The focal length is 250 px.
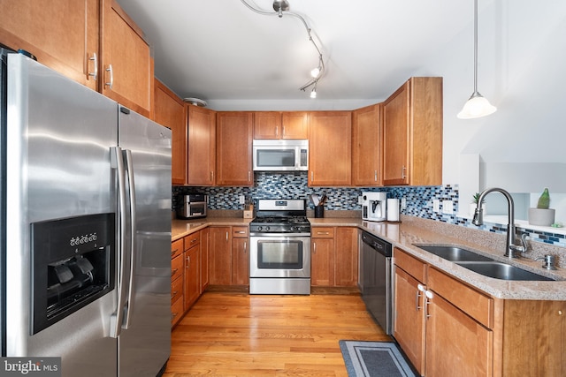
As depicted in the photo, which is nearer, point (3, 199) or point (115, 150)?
point (3, 199)

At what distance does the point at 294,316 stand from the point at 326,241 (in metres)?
0.93

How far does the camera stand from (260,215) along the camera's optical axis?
3523 mm

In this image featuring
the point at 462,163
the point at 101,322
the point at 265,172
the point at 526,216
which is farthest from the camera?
the point at 265,172

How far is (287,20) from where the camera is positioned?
1.83 m

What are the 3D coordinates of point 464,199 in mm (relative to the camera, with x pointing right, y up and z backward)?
(1505, -95, -2057)

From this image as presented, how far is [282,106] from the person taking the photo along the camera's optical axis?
3.53 metres

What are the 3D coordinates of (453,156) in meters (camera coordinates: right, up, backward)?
(1.46, 0.27, -2.13)

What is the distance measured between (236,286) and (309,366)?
4.84 ft

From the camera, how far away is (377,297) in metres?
2.29

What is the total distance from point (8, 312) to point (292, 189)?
300 cm

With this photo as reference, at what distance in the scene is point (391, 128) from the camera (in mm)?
2705

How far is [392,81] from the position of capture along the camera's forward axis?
2898 millimetres

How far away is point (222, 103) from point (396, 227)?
9.14ft

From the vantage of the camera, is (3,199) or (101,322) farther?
(101,322)

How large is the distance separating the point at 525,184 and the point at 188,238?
303cm

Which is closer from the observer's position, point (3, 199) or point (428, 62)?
point (3, 199)

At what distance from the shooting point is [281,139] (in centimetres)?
325

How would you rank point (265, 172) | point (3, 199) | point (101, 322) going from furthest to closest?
point (265, 172) → point (101, 322) → point (3, 199)

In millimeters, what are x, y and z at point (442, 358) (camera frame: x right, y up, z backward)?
(880, -940, -1368)

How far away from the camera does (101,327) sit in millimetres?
1041

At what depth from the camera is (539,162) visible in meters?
2.01

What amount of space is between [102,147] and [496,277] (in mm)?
2158
